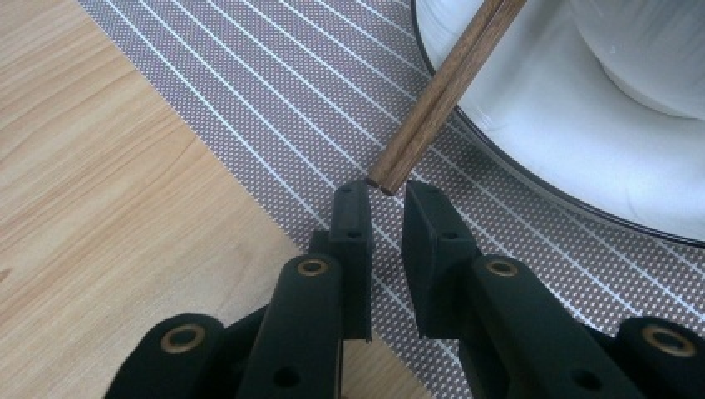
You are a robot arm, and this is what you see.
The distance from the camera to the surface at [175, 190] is 14 cm.
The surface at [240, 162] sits 15 cm from the camera.
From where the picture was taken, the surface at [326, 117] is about 15 cm away.
